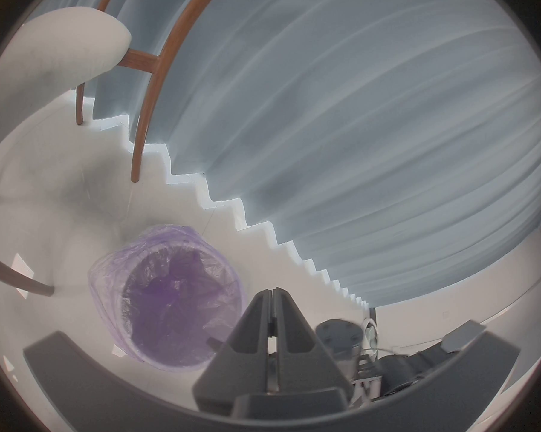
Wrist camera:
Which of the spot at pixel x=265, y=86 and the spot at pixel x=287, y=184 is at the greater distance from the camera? spot at pixel x=287, y=184
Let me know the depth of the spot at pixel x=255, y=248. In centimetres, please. 69.7
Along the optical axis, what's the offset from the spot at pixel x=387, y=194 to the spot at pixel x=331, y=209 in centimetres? 13.0
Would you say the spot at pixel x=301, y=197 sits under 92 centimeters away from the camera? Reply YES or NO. YES
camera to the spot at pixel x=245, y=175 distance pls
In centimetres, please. 47.2
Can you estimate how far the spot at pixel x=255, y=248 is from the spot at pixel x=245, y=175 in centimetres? 35.5
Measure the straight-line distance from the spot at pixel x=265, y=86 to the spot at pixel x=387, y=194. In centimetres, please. 52.2
